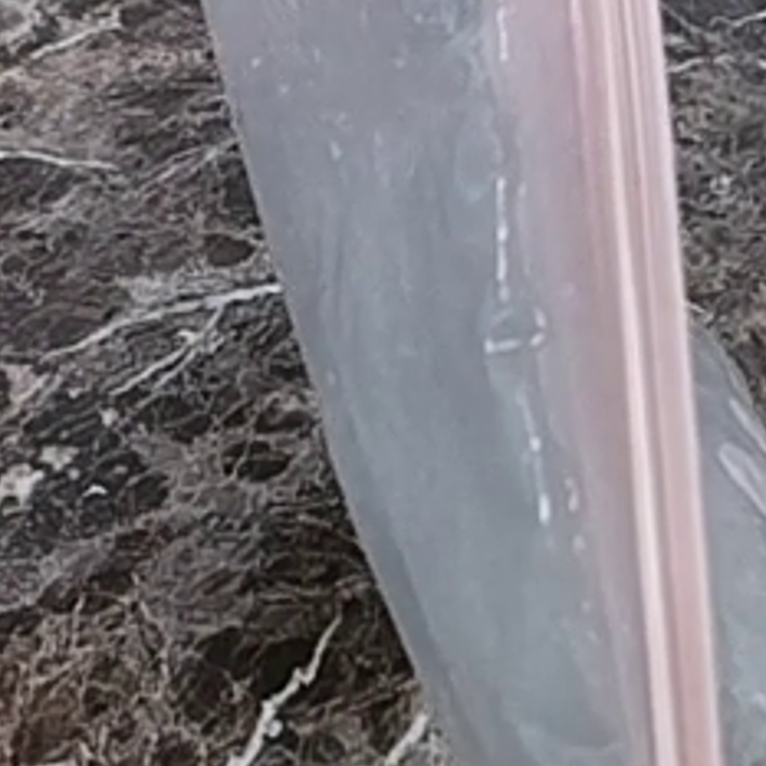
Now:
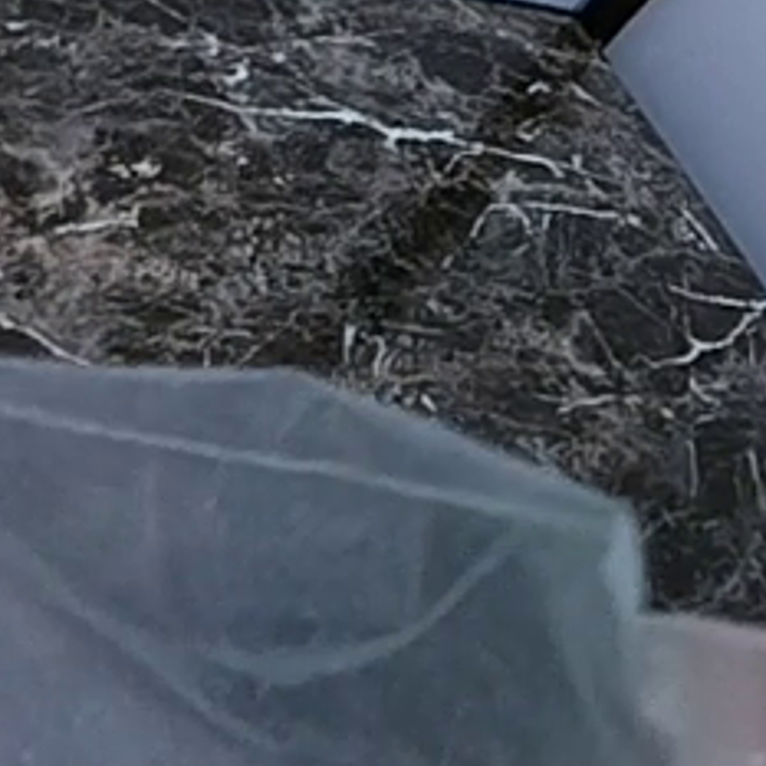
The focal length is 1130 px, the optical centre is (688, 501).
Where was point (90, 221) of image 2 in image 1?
[67, 37]
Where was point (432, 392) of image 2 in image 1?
hidden
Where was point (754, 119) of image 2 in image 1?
out of view
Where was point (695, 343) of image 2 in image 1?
out of view
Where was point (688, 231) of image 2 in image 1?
out of view
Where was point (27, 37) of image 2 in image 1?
out of view
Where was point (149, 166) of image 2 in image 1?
out of view
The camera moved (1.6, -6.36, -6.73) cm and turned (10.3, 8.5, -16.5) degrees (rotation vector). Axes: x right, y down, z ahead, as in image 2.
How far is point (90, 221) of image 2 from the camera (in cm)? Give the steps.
Match in image 1: (67, 37)
Lens distortion: too large to triangulate
Estimated depth ≈ 43.2 cm
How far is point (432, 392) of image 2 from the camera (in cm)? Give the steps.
Match in image 1: hidden, so can't triangulate
Estimated depth ≈ 52.3 cm
